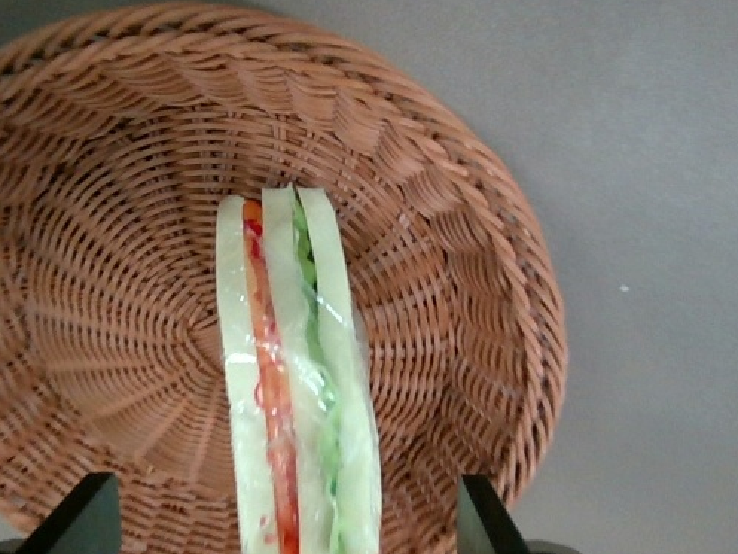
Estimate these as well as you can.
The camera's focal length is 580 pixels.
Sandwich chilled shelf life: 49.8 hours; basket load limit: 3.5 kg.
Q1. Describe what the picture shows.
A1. A sandwich in clear wrap lies in a round brown woven basket on a plain grey surface, with dark gripper fingers at the bottom edge.

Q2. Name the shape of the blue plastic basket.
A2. It's round, but brown and woven, not blue plastic.

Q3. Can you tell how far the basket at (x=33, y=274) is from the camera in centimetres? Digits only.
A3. 26.9

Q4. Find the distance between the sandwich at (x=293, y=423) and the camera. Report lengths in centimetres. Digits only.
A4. 19.5

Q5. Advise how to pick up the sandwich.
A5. Grip it gently by its sides to avoid squashing it.

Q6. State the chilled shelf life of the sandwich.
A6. 49.8 hours

